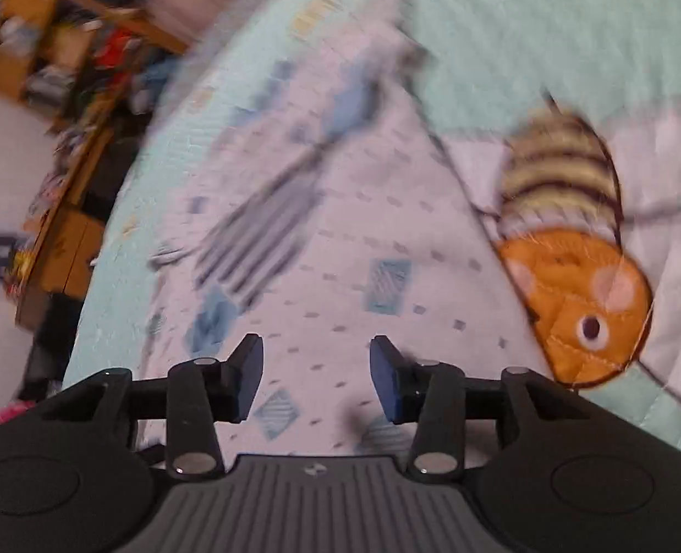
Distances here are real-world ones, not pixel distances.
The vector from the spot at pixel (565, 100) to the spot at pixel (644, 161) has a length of 7.3 centimetres.
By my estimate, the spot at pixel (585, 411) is 7.0 centimetres from the camera.
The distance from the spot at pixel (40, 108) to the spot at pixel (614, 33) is 314.4 centimetres.
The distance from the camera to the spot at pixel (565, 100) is 20.3 centimetres.
